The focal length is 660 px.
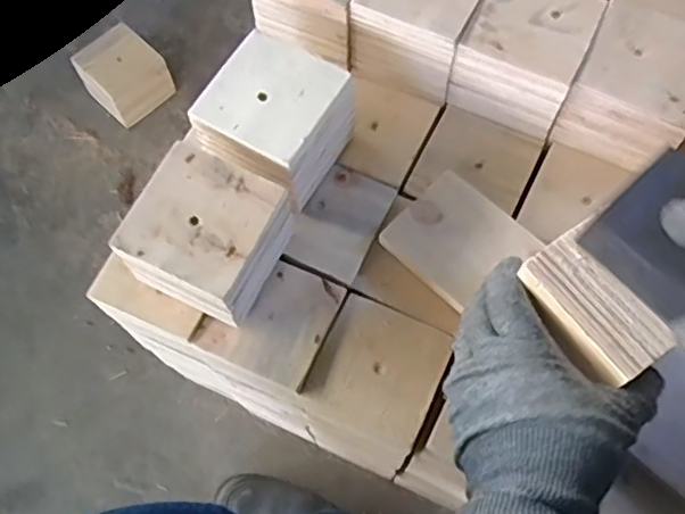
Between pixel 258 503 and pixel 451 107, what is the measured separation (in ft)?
1.474

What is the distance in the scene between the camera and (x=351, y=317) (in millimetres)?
511

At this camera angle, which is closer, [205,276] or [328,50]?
[205,276]

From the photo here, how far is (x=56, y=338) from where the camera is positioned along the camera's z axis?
0.809 meters

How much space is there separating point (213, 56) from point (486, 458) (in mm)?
780

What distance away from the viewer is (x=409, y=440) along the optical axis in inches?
18.77

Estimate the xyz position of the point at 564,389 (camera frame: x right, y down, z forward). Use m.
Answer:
(0.127, 0.075, 0.375)

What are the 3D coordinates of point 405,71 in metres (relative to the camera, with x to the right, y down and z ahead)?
(0.054, -0.160, 0.566)

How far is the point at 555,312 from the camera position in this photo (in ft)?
1.320

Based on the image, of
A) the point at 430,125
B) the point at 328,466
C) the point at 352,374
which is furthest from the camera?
the point at 328,466

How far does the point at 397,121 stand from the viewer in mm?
577

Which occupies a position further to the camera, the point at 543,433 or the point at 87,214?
the point at 87,214

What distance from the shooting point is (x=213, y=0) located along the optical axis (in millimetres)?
992

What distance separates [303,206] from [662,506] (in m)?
0.341

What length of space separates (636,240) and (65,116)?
0.854 metres

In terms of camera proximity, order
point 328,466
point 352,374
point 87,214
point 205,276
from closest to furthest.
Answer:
point 205,276
point 352,374
point 328,466
point 87,214

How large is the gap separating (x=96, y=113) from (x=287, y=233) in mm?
585

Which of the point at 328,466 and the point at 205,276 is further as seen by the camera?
the point at 328,466

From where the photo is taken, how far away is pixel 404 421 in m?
0.481

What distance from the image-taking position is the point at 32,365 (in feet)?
2.661

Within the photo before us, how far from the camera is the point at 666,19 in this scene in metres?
0.510

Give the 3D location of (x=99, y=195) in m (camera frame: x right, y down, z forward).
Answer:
(-0.340, -0.087, 0.921)

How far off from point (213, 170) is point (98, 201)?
1.685 feet
